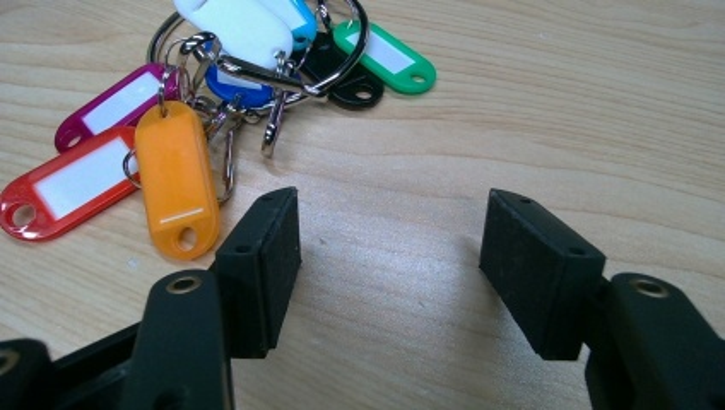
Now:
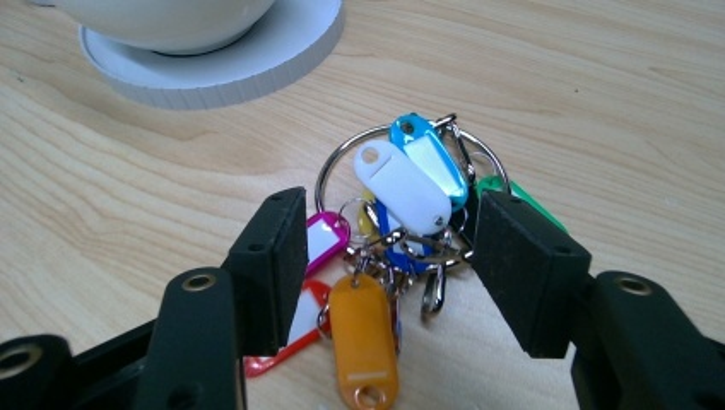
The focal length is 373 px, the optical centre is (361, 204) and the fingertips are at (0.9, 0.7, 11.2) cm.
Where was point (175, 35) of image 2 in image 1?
out of view
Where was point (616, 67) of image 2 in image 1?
out of view
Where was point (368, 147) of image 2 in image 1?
out of view
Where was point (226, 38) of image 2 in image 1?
out of view
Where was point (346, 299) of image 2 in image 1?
[153, 132]
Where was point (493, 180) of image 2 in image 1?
[352, 24]
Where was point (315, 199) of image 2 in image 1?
[146, 57]
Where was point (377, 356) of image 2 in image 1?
[191, 192]
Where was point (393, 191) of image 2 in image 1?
[222, 22]
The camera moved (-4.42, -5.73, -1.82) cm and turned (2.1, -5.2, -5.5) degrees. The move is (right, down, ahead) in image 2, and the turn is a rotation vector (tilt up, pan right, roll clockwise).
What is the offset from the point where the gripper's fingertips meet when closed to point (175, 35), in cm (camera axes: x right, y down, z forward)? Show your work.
In image 1: out of view, so can't triangulate
Estimated depth: about 18.1 cm
Right of the camera = (x - centre x) * depth / focal length = (175 - 361) * 18.1 / 373 = -9.0 cm
Down from the camera = (y - centre y) * depth / focal length = (35 - 204) * 18.1 / 373 = -8.2 cm
Offset = (right, down, depth) - fingertips = (-9.0, -8.2, 18.1) - (0.9, 0.7, 11.2) = (-9.9, -8.9, 6.9) cm
Would the fingertips close on that exact spot? no
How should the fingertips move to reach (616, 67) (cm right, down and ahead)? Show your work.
In image 1: out of view, so can't triangulate
Estimated depth: about 22.1 cm
Right of the camera: about 15.3 cm
Down from the camera: about -8.2 cm
Offset = (right, down, depth) - fingertips = (15.3, -8.2, 22.1) - (0.9, 0.7, 11.2) = (14.4, -8.9, 10.9) cm
Would the fingertips close on that exact spot? no
